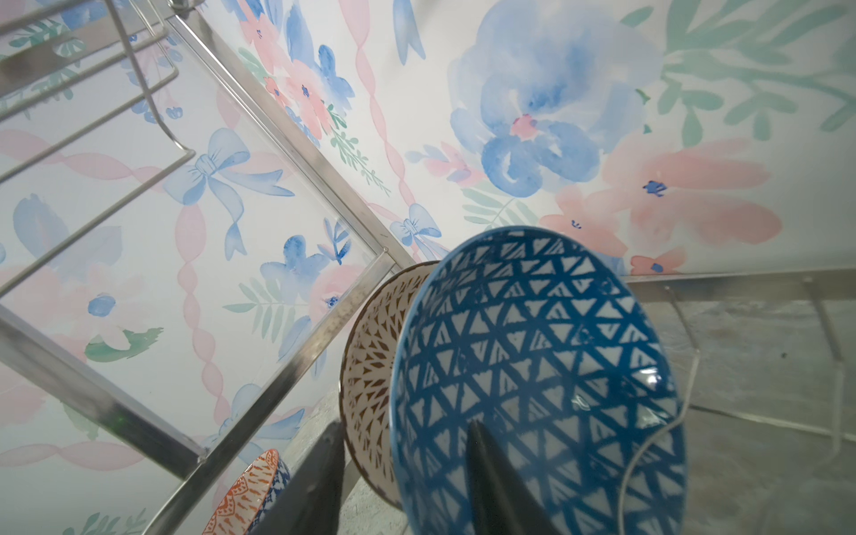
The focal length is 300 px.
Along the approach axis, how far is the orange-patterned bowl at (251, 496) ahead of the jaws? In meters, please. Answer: Approximately 0.146 m.
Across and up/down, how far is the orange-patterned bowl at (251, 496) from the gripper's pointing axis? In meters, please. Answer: Left: 0.181 m, down: 0.304 m.
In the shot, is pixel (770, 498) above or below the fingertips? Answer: Below.
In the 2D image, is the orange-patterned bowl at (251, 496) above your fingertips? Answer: No.
